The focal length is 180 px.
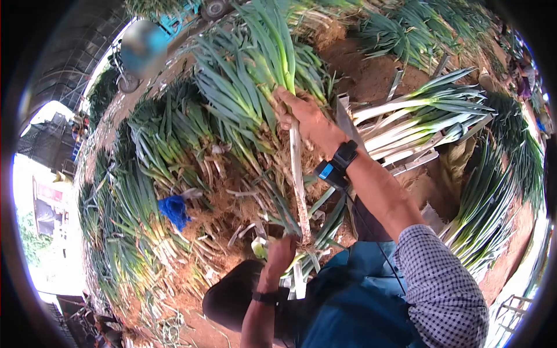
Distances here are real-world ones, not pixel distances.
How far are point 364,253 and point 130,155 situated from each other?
1.28m

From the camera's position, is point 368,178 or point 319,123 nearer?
point 368,178

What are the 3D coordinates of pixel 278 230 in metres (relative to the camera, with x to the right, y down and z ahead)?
(-0.040, 0.241, 0.824)

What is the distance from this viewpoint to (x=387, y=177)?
0.30m

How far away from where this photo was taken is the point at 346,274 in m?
0.42

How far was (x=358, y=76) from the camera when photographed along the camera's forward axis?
3.190 ft

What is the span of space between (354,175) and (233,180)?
1.946 feet

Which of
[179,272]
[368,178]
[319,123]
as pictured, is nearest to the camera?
[368,178]

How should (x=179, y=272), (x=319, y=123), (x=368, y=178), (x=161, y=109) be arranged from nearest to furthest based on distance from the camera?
(x=368, y=178)
(x=319, y=123)
(x=179, y=272)
(x=161, y=109)

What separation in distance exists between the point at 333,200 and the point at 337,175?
50.4 centimetres

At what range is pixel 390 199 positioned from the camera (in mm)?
287

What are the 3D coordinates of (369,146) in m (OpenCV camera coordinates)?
(0.333, -0.134, 0.655)

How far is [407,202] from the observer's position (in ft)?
0.90

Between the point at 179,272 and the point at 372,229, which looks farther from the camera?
the point at 179,272

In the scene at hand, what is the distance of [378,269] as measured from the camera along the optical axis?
0.36 meters

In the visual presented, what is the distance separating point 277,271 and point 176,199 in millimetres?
551

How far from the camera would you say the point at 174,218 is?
64.8cm

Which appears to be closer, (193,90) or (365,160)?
(365,160)

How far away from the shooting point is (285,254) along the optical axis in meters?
0.45

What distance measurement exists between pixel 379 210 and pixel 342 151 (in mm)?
133

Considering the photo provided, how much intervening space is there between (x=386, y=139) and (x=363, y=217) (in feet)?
1.40

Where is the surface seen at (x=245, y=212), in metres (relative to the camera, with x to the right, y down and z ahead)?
(-0.184, 0.147, 0.779)

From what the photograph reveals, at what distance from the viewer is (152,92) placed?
5.216 ft
